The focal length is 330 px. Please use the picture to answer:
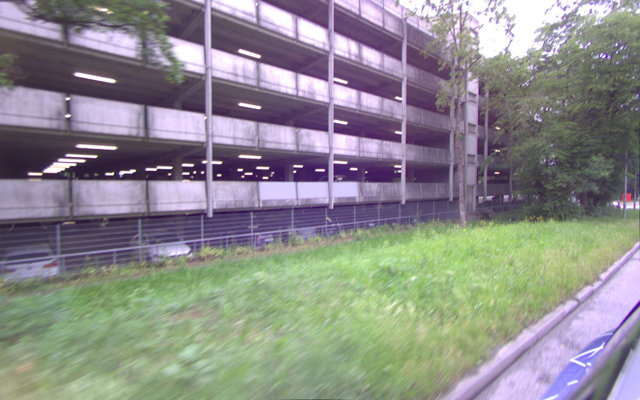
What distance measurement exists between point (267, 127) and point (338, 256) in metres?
7.20

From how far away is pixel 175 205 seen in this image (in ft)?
44.9

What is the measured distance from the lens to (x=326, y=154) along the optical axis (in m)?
19.5

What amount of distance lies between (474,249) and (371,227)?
1495cm

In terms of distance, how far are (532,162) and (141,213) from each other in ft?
79.3

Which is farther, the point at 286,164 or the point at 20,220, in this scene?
the point at 286,164

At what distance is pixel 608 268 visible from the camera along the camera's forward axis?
6.87m

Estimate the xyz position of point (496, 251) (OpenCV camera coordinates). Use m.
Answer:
(4.20, 1.23, 7.70)

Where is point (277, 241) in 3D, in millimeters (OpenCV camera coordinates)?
(-1947, 2246, 17067)

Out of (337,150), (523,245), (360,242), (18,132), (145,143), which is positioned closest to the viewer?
(523,245)

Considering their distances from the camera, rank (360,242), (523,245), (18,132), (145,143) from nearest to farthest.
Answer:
(523,245) < (18,132) < (145,143) < (360,242)

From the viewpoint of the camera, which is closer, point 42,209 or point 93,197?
point 42,209

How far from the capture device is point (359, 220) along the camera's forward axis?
2154 centimetres

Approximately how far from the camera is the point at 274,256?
45.9 ft

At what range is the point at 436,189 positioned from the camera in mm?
27596

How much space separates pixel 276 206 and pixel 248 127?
405 cm

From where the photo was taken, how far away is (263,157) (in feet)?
67.0

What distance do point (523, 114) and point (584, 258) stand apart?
1952 centimetres

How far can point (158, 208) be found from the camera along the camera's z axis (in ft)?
43.5

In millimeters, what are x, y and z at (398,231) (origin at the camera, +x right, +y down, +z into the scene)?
(5815, 2388, 23140)

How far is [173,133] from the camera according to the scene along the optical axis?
13602 mm

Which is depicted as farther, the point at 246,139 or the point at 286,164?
the point at 286,164

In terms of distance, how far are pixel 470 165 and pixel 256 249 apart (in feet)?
77.9
